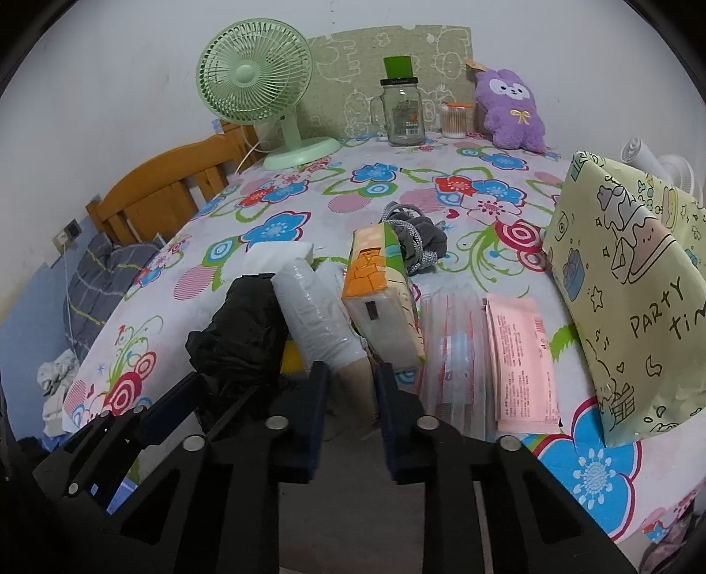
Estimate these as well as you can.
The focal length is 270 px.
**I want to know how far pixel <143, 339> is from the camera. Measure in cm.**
21.1 cm

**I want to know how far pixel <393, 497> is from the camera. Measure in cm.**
10.2 cm

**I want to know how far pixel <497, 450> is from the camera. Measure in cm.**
6.3 cm

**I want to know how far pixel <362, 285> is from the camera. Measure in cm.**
11.5 cm

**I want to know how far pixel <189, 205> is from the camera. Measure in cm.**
75.1 cm

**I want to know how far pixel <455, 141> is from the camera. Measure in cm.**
45.6 cm

